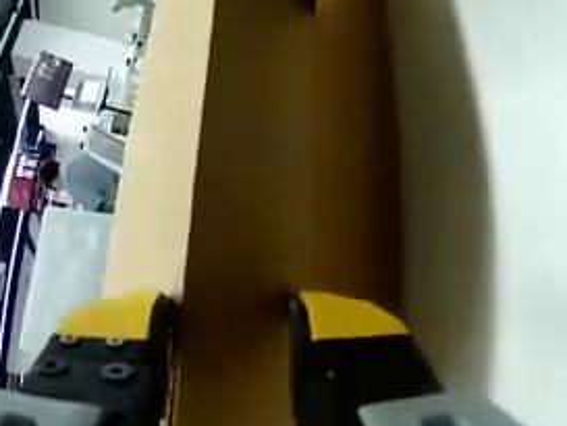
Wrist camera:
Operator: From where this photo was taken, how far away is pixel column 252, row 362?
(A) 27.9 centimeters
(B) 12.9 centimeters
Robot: B
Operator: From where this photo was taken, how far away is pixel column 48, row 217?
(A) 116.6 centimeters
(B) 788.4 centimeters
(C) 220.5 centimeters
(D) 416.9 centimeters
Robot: A
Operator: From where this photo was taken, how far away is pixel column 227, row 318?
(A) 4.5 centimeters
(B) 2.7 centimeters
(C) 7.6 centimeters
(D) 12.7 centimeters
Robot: D
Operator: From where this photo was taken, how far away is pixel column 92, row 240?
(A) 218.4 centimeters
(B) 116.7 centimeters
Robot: B
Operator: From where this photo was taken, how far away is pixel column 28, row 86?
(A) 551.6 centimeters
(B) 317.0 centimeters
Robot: B
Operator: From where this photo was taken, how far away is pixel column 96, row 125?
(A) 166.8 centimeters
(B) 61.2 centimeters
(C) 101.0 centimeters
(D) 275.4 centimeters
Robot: D
